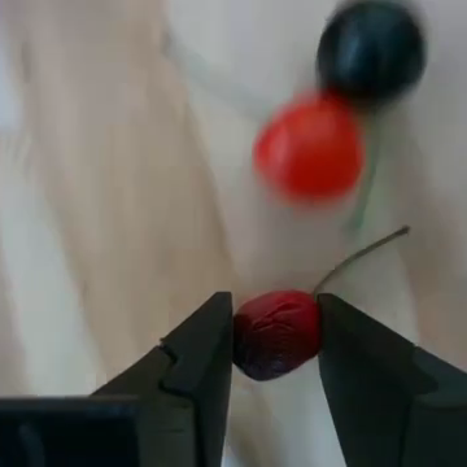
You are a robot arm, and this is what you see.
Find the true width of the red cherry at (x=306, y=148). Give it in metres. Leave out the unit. 0.025
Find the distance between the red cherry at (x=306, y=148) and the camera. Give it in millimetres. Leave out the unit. 94
